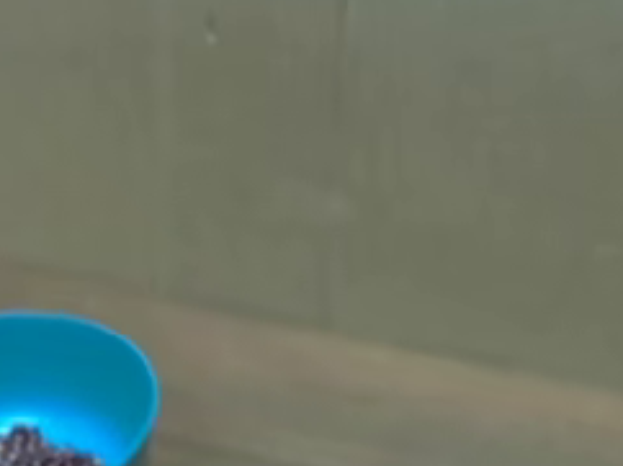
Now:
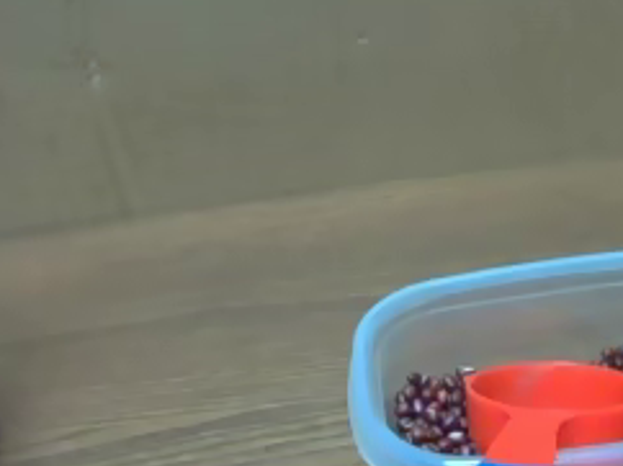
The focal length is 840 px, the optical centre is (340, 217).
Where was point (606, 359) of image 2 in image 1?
out of view
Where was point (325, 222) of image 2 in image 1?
[512, 409]
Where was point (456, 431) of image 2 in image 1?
out of view
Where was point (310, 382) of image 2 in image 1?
out of view
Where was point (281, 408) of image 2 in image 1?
out of view
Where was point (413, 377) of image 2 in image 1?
out of view
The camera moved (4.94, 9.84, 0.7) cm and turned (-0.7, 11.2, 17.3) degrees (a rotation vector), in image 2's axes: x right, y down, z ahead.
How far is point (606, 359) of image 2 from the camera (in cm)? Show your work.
Match in image 1: out of view, so can't triangulate
Estimated depth ~ 35.1 cm
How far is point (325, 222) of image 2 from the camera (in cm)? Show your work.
Match in image 1: (512, 409)
Lens distortion: small
With the camera's turn undone = (512, 409) rotated by (0.7, -11.2, -17.3) degrees = (394, 360)
Parallax in y = 360 - 222 = 138 px
Pixels from centre = 360 - 217 = 143 px
Depth = (focal length * move down - pixels from centre * move ahead) / parallax = (840 * 9.84 - 143 * 0.7) / 138 = (8265.6 - 100.1) / 138 = 8165.5 / 138 = 59.2 cm
